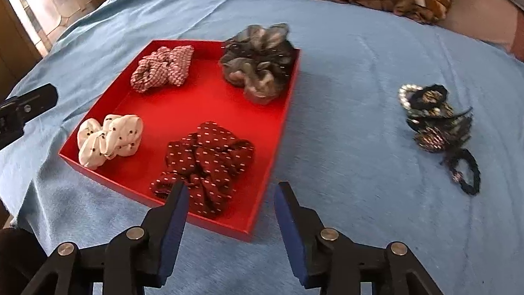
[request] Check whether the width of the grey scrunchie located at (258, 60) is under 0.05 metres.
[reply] no
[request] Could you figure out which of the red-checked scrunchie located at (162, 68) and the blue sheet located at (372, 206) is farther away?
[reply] the red-checked scrunchie
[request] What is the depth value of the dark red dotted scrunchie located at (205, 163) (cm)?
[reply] ~20.0 centimetres
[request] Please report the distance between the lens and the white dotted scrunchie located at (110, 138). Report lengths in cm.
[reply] ~21.6 centimetres
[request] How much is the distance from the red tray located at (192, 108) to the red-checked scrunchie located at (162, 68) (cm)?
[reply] ~7.9 centimetres
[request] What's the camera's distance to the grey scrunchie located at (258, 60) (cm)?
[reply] ~28.2 centimetres
